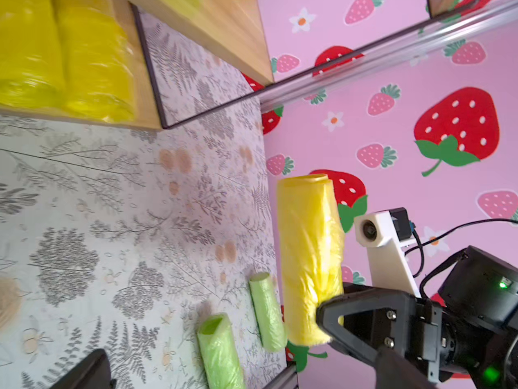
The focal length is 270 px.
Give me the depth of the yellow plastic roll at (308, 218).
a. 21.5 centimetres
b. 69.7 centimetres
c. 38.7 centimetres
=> a.
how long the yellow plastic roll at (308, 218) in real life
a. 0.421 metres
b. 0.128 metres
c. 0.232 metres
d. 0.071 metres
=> b.
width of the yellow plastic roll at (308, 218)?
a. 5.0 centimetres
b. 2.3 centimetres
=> a.
